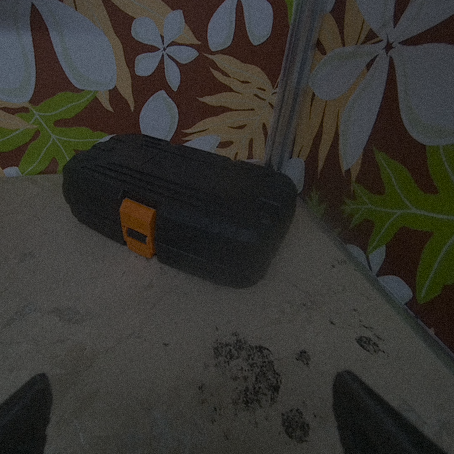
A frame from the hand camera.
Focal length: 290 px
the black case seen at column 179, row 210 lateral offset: left by 0.5 inches
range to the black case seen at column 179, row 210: 10.0 inches
